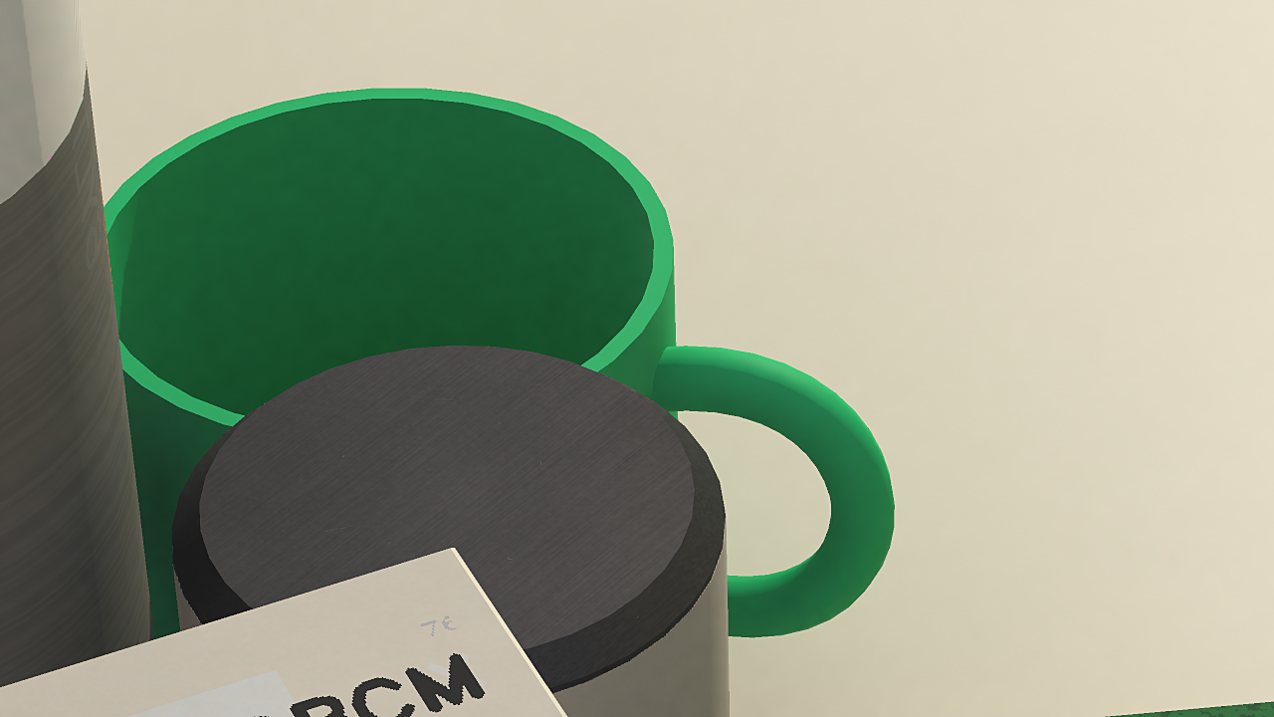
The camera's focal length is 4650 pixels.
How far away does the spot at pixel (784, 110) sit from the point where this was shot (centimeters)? 88.1cm
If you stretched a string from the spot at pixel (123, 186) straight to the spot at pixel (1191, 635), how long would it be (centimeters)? 18.8cm
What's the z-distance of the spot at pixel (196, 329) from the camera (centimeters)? 76.0cm
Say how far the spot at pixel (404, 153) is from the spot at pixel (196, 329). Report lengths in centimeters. 4.5cm
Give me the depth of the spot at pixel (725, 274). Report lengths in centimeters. 84.0cm
